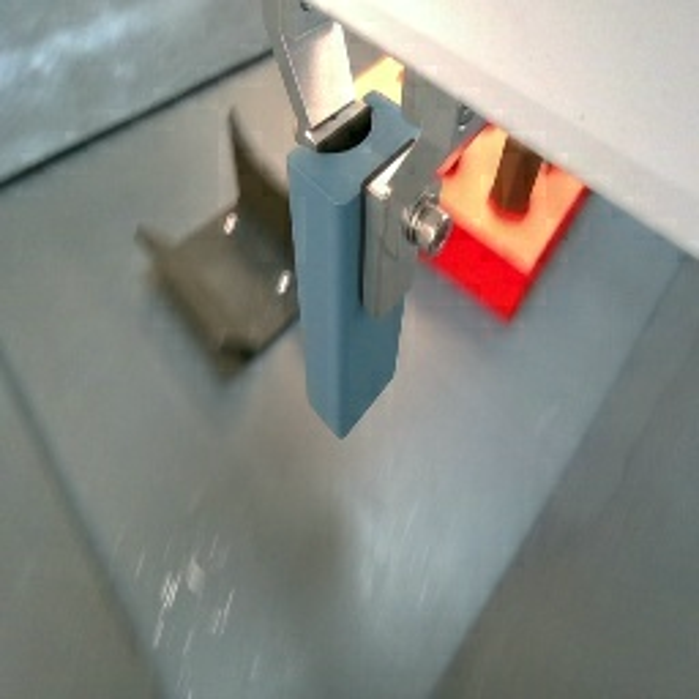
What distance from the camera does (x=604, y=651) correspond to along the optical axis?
0.195 metres

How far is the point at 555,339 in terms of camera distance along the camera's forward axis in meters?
0.355

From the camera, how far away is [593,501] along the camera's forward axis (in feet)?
0.852

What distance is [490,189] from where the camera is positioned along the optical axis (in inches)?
13.97

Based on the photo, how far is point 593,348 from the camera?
13.87 inches

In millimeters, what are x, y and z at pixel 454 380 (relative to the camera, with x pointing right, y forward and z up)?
(88, 332, -18)

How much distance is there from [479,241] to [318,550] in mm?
216

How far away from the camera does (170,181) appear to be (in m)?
0.430

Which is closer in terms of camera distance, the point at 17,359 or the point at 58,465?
the point at 58,465

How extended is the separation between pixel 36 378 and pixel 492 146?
1.341 ft

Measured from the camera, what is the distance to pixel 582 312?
0.370 meters

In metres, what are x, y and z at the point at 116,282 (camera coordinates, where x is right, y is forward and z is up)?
(-0.195, 0.366, 0.043)

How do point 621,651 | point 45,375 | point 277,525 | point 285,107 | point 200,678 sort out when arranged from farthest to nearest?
point 285,107
point 45,375
point 277,525
point 200,678
point 621,651

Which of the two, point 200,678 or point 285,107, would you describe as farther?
point 285,107

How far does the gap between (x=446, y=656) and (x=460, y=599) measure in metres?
0.027

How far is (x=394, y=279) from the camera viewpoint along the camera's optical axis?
140mm

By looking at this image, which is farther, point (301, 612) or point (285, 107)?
point (285, 107)

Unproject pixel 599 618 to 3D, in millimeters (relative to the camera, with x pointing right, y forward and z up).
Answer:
(127, 207, -99)

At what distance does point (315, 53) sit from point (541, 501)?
0.263m

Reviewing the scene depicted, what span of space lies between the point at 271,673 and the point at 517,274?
26.9 centimetres

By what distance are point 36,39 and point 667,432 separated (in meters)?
0.604

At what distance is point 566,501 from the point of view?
27.2cm

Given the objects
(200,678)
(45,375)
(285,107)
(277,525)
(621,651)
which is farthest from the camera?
(285,107)
